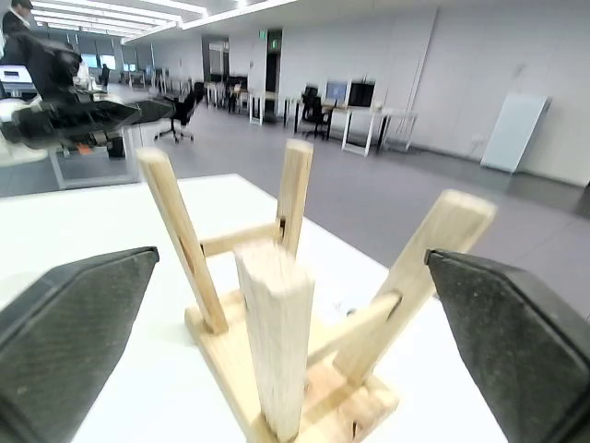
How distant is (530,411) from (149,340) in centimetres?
36.0

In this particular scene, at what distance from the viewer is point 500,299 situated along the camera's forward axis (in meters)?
0.072

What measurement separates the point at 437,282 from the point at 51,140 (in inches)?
14.57

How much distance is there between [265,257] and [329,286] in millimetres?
316

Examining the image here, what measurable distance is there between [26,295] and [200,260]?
212mm

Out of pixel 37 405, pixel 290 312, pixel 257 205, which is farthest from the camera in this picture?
pixel 257 205

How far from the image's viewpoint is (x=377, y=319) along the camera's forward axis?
229 millimetres

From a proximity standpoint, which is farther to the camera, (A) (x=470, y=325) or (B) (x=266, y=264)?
(B) (x=266, y=264)

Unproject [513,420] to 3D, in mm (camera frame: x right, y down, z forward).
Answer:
(55, 46, 69)

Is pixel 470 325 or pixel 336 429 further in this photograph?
pixel 336 429

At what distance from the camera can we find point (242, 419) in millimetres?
256

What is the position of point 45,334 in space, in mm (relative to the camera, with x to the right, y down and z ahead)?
(-57, 22, 64)

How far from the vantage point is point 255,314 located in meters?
0.161

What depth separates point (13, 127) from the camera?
26.9 centimetres

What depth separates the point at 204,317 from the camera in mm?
343

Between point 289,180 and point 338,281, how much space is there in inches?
8.87

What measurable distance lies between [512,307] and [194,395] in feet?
0.986

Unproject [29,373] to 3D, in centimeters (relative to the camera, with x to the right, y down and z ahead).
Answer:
(-5.8, 3.0, 6.1)

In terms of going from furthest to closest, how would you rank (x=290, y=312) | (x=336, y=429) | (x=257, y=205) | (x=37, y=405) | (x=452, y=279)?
1. (x=257, y=205)
2. (x=336, y=429)
3. (x=290, y=312)
4. (x=452, y=279)
5. (x=37, y=405)

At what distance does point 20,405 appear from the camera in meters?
0.059

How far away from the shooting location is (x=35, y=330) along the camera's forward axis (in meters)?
0.062

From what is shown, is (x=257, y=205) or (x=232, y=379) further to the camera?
(x=257, y=205)

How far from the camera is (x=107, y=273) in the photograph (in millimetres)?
81
